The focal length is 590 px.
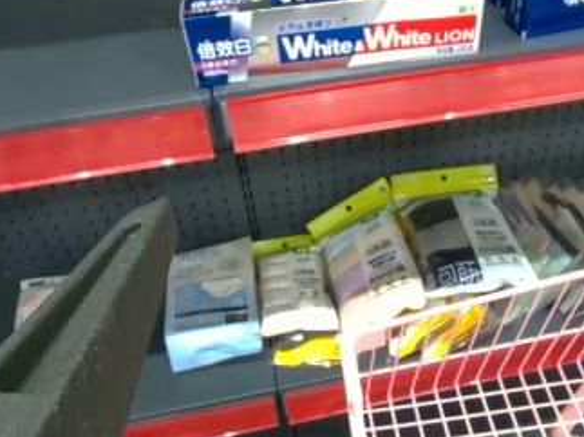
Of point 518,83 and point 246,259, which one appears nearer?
point 518,83

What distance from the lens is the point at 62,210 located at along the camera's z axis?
0.888 metres

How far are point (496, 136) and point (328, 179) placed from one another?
269 millimetres

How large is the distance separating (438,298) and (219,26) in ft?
1.464

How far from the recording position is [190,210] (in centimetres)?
90.3

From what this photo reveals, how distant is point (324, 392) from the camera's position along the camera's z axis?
749 mm

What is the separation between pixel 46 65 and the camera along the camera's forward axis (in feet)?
1.729

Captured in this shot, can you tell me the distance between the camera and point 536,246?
0.830m

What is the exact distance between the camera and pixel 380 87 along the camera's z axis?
0.455 m

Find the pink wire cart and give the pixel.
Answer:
(539,423)

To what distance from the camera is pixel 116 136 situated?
451 millimetres

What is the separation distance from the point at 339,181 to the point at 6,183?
1.754ft

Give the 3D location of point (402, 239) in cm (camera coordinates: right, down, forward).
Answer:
(15.7, 3.0, 83.3)

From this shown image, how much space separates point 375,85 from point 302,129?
6.4 centimetres

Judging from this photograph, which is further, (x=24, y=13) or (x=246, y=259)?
(x=246, y=259)

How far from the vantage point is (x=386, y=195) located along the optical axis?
0.870m

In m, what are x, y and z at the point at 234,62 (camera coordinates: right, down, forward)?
(-0.042, -0.116, 0.457)

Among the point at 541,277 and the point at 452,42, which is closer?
the point at 452,42
